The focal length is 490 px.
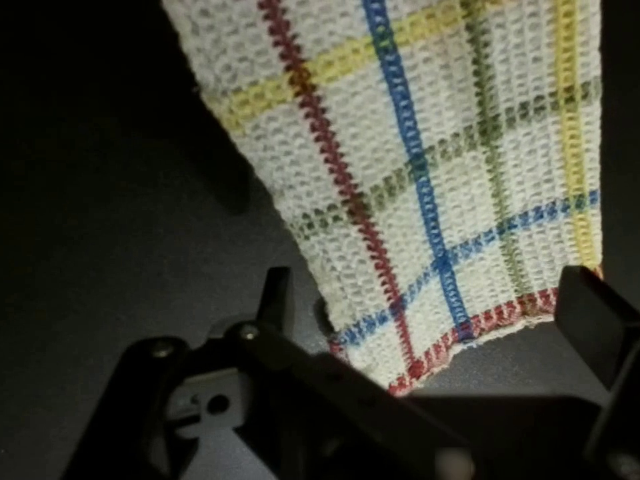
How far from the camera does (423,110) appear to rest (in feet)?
0.52

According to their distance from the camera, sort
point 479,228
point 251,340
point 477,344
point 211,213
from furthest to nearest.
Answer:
1. point 477,344
2. point 479,228
3. point 211,213
4. point 251,340

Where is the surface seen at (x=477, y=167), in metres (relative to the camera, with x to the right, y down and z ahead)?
(0.057, -0.026, 0.175)

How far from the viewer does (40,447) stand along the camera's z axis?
0.19 m

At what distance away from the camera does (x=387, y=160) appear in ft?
0.51

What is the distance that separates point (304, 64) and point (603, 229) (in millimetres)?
153

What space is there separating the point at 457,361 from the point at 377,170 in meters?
0.11

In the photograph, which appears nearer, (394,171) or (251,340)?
(251,340)

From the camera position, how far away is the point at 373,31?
0.14 meters

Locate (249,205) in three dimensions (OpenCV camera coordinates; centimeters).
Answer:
(-2.4, -1.2, 16.7)

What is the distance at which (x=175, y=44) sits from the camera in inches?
5.48

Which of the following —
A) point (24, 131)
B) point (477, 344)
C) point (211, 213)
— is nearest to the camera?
point (24, 131)

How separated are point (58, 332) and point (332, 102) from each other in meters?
0.12

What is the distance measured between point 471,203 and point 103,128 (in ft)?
0.41

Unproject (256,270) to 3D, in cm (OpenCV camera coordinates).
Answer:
(-2.3, 1.1, 17.9)

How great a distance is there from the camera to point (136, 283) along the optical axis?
0.560 ft

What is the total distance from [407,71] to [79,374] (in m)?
0.16

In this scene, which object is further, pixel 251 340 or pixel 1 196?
pixel 1 196

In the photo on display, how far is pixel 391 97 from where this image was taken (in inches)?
5.88

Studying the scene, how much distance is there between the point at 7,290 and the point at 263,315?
0.09 m

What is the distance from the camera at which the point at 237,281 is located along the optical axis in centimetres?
17.9

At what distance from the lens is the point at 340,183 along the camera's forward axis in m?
0.15

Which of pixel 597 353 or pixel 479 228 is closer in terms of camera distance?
pixel 597 353
